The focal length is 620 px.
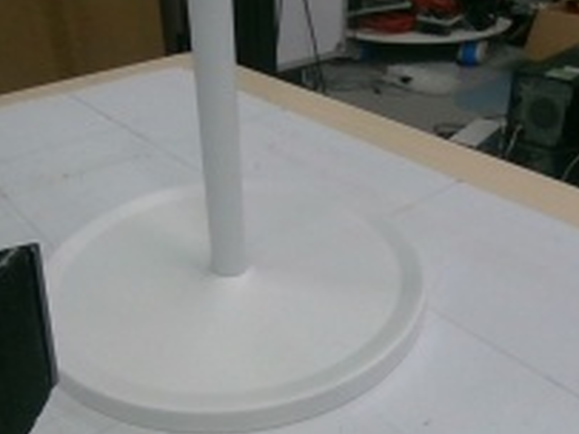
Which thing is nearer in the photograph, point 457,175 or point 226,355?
point 226,355

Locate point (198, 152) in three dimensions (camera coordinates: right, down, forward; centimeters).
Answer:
(-7.3, -5.1, 49.6)

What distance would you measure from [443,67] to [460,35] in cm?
15.0

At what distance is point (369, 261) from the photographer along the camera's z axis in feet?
1.104

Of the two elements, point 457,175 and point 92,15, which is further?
point 92,15

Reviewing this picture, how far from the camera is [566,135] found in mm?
1569

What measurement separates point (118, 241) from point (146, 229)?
0.019m

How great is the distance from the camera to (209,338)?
28.5cm

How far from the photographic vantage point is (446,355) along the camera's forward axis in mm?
287

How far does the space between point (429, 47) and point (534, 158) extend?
148.2 cm

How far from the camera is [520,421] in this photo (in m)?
0.252

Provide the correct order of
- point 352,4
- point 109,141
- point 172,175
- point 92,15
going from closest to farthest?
1. point 172,175
2. point 109,141
3. point 92,15
4. point 352,4

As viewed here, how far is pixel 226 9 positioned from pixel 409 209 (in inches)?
7.63

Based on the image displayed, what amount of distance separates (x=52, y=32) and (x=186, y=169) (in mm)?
1642

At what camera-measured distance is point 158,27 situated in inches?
82.55

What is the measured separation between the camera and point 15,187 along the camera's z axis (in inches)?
17.85

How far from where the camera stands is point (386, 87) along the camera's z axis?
8.537 feet

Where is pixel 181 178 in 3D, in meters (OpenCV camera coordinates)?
(-0.080, -0.028, 0.459)

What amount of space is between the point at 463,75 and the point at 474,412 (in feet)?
8.600

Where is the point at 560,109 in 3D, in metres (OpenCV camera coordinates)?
(0.663, -0.261, 1.536)

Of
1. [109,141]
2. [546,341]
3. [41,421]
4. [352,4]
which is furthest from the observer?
[352,4]

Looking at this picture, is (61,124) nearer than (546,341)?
No

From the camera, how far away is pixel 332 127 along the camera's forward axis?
0.574 meters
